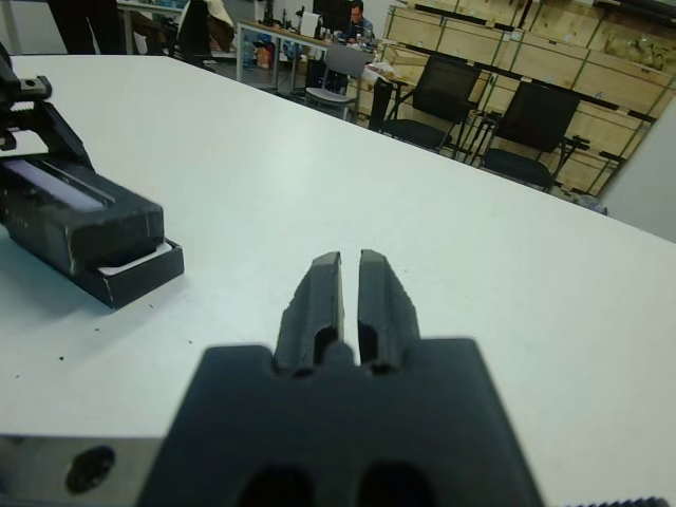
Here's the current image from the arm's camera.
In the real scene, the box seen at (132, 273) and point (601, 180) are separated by 278 centimetres, point to point.
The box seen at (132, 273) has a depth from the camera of 18 centimetres.
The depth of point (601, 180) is 214 centimetres.
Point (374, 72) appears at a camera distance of 233 centimetres.
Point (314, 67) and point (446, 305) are 362 centimetres apart.
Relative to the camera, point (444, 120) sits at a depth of 238 centimetres.
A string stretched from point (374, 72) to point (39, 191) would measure 262 centimetres.
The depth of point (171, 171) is 32 centimetres.
